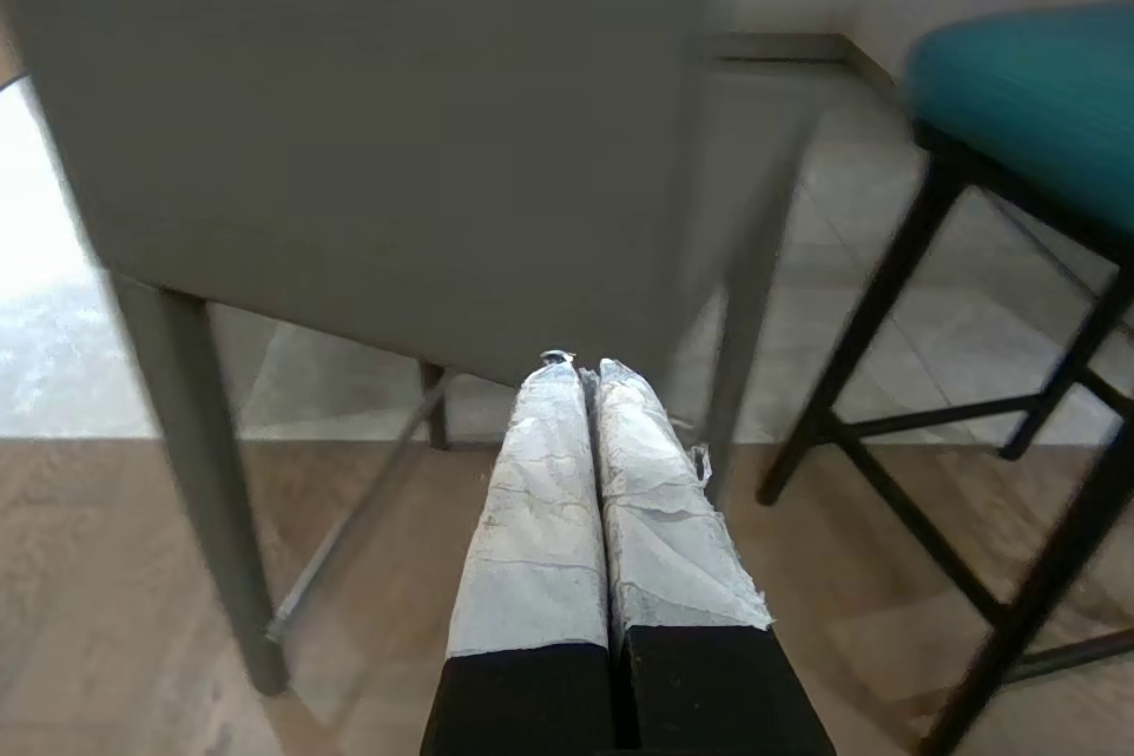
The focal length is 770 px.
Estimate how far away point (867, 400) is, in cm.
121.3
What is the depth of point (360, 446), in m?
1.111
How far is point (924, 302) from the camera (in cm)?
140.7
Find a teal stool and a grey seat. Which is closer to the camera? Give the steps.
Teal stool: at (1087, 107), depth ≈ 51.8 cm
Grey seat: at (459, 176), depth ≈ 32.6 cm
Depths: 32.6 < 51.8
Closer: grey seat
